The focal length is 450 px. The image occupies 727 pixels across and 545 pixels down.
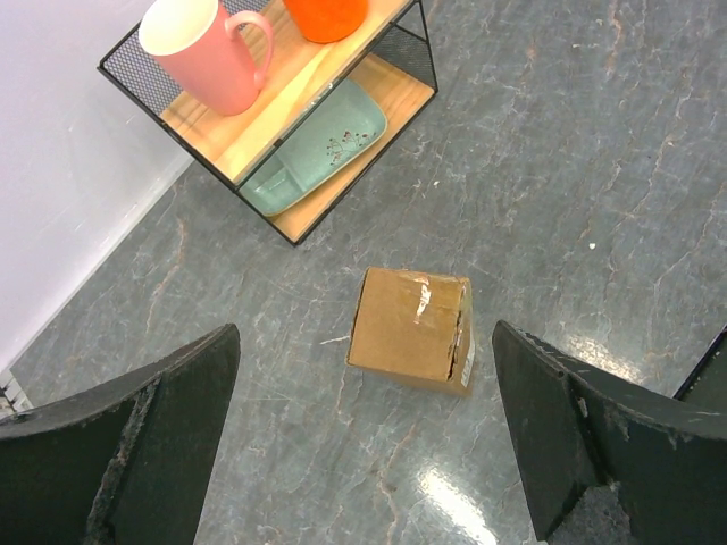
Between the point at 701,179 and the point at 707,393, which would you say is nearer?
the point at 707,393

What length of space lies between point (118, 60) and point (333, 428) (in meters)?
0.461

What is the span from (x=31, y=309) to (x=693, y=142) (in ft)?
3.060

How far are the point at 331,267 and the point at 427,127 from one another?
23.5 cm

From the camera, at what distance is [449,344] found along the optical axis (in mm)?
288

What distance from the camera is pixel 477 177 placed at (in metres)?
0.572

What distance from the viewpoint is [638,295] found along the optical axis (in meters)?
0.480

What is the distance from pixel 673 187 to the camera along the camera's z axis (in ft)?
1.658

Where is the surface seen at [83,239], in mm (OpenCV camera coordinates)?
(-437, -53, 673)

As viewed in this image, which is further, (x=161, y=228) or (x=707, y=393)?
(x=161, y=228)

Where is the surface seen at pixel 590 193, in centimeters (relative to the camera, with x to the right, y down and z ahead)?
(26.2, -9.6, 52.8)

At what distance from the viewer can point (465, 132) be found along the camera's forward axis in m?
0.596

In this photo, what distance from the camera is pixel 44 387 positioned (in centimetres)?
64.8

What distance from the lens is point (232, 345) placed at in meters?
0.142

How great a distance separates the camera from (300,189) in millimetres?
600

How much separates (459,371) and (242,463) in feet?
1.140

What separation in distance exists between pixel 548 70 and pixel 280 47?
1.159 ft

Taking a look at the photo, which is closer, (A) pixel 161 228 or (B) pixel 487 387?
(B) pixel 487 387

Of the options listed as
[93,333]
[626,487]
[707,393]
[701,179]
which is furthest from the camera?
[93,333]

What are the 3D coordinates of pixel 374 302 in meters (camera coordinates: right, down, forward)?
(0.003, 0.020, 0.308)

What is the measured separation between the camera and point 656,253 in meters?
0.489

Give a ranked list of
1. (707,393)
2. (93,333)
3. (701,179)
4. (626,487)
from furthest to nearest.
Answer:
(93,333) > (701,179) > (707,393) > (626,487)

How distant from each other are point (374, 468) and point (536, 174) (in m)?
0.401
